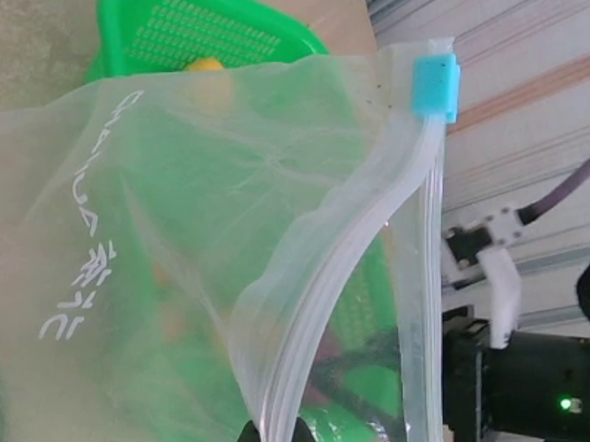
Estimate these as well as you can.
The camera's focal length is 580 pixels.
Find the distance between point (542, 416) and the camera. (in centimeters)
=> It's roughly 29.5 centimeters from the lens.
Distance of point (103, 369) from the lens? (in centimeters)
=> Close to 36.1 centimeters.
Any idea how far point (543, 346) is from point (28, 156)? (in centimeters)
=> They're about 34.7 centimeters apart.
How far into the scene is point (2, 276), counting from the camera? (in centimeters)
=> 35.4 centimeters or so.
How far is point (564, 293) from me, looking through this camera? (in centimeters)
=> Approximately 75.9 centimeters.
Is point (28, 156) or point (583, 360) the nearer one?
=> Going with point (583, 360).
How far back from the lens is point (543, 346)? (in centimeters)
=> Maybe 30.5 centimeters.
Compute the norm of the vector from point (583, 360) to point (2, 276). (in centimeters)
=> Roughly 33.8 centimeters in a straight line.
